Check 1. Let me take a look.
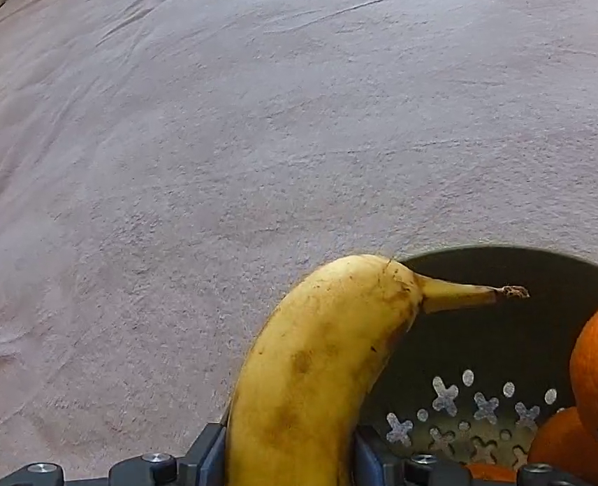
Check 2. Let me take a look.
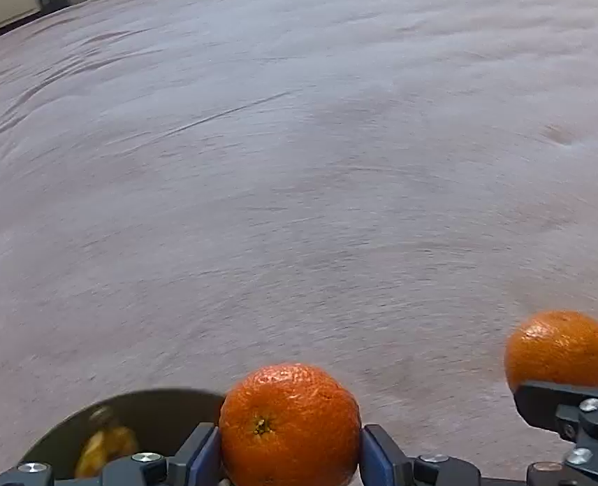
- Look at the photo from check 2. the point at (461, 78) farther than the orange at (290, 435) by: 499 mm
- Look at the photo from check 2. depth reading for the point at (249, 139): 578 mm
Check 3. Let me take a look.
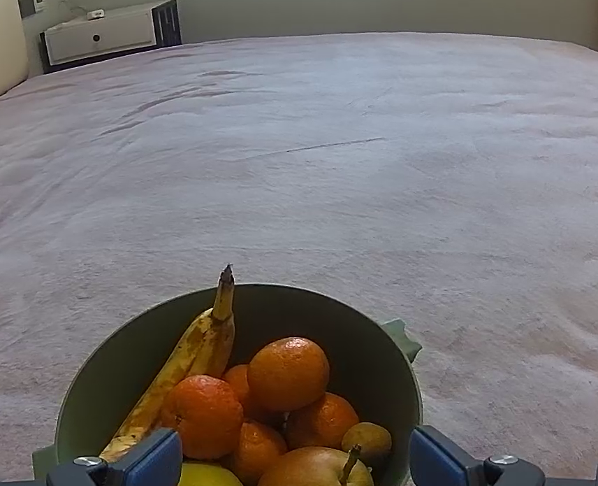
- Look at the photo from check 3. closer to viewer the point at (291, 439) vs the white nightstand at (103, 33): the point at (291, 439)
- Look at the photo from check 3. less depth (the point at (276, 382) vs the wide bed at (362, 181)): the point at (276, 382)
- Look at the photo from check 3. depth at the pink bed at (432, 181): 628 mm
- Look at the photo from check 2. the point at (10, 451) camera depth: 317 mm
